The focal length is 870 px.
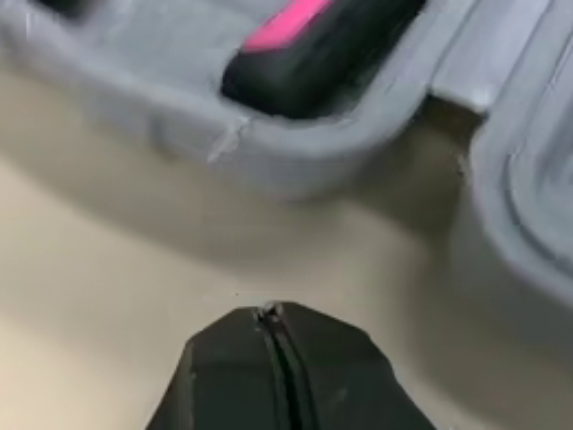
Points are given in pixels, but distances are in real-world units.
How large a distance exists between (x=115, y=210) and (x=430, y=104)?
43 millimetres

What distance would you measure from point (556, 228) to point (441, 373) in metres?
0.024

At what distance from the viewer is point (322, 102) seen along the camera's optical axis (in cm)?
11.0

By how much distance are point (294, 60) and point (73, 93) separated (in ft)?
0.092

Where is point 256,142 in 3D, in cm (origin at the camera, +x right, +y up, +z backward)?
(-0.4, 0.8, -10.2)

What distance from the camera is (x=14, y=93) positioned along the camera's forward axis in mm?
124

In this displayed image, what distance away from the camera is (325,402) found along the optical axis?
7.3 cm

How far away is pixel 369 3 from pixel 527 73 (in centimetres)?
2.2

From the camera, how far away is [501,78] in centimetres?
10.9

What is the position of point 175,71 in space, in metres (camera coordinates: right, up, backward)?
(-0.016, 0.020, -0.123)

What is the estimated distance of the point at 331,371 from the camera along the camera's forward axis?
0.079 metres

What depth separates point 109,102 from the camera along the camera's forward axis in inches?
4.22

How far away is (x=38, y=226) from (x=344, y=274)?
0.134 feet

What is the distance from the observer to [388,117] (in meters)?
0.105

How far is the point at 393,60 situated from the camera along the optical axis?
11.0cm

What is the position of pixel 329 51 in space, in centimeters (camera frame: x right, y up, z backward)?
(0.5, 2.0, -11.1)

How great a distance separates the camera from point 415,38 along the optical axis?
11.3 centimetres
